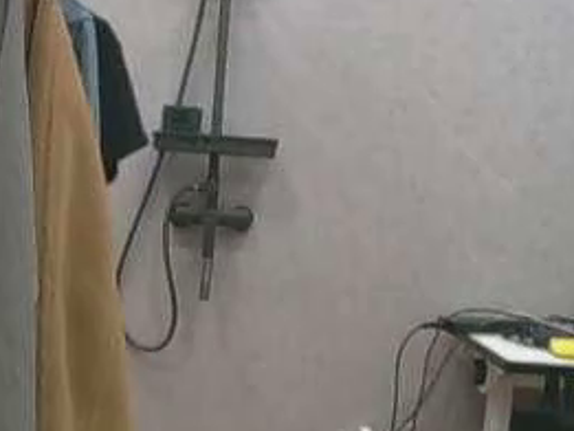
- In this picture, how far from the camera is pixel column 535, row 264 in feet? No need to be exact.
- 7 ft.
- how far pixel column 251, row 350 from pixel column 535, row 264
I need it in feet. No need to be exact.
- 2 ft.
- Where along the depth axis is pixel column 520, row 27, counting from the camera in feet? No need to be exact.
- 7 ft.
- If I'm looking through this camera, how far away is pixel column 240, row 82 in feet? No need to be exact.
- 7 ft.
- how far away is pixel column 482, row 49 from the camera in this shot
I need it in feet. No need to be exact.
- 7 ft.
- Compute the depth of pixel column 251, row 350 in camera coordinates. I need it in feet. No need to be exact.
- 7 ft.
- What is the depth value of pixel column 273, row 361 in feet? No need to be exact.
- 7 ft.
